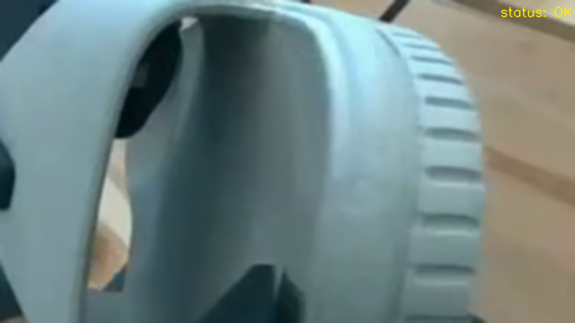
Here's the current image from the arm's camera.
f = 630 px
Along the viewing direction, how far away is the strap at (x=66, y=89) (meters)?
0.127

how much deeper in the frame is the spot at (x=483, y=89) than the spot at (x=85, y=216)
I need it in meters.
0.327

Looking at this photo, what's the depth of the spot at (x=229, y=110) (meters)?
0.135

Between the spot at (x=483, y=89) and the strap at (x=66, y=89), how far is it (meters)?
0.367

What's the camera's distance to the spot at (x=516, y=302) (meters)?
0.356

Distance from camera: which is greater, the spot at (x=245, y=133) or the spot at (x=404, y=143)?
spot at (x=245, y=133)

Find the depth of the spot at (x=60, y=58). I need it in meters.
0.132

